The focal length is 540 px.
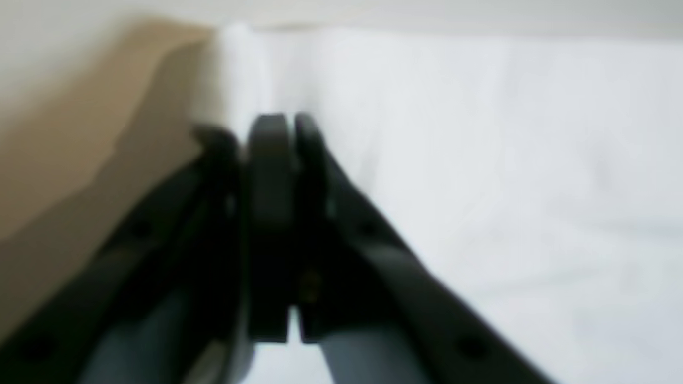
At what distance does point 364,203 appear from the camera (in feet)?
0.315

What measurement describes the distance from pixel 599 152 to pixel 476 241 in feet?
0.158

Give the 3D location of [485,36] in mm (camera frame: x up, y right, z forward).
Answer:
(41, 37, 148)

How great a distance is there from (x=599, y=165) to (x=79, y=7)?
0.145 metres

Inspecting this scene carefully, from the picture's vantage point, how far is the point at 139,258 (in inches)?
3.02

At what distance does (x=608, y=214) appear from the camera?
0.560 feet

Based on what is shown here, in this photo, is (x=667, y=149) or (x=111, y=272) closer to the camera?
(x=111, y=272)

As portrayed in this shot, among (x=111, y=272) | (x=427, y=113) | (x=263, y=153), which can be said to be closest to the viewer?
(x=111, y=272)

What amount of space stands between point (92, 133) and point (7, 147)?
0.058ft

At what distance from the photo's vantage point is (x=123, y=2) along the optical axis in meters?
0.110

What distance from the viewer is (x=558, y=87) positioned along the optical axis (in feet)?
0.528

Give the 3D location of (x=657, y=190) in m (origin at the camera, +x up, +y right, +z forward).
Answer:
(0.001, 0.093, 0.176)

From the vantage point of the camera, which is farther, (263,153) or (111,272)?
(263,153)

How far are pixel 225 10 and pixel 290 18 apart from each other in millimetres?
15

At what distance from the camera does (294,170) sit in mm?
105

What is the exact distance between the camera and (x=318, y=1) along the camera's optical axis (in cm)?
12.6

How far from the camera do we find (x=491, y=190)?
153 mm

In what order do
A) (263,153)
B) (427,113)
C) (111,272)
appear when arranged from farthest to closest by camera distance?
1. (427,113)
2. (263,153)
3. (111,272)

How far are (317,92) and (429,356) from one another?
0.078 metres

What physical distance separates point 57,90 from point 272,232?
0.057 m

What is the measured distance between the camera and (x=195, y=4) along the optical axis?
0.116m

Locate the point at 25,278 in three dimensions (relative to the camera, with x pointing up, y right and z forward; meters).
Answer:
(-0.019, -0.069, 0.110)

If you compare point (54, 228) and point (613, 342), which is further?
point (613, 342)
